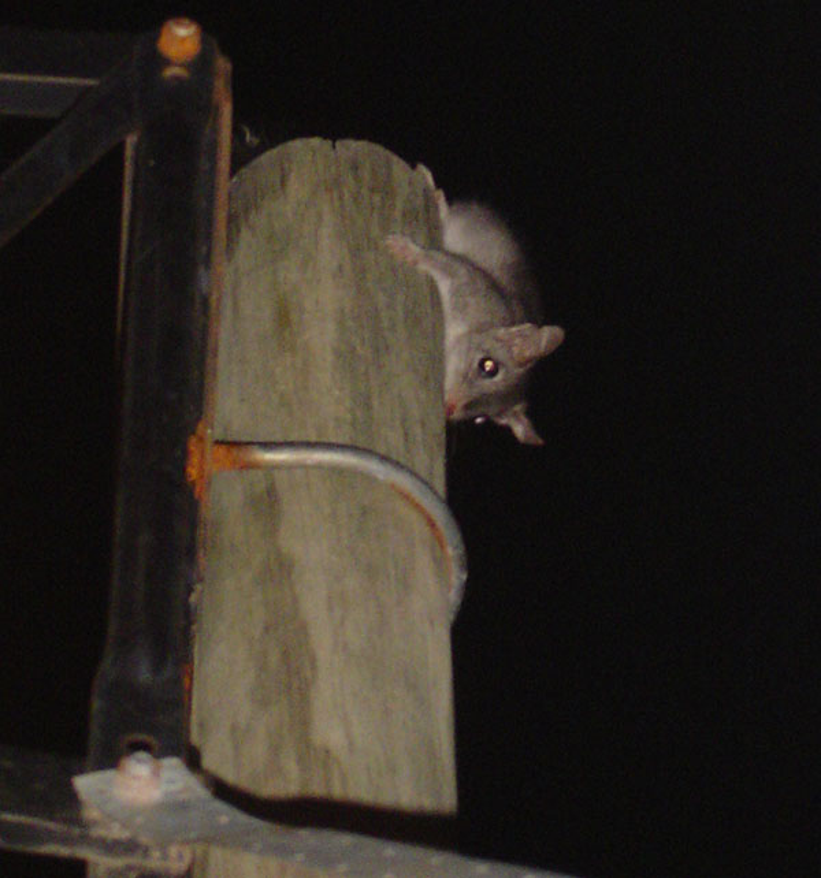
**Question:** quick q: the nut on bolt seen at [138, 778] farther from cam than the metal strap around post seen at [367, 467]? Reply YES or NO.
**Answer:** NO

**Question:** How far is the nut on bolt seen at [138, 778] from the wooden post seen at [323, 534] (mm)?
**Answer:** about 253 millimeters

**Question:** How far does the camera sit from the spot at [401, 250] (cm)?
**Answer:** about 114.6 centimeters

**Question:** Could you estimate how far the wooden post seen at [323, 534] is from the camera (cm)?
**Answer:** about 100.3 centimeters

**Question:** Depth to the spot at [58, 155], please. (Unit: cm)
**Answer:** about 92.0 centimeters

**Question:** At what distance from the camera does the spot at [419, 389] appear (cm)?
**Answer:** about 110.6 centimeters

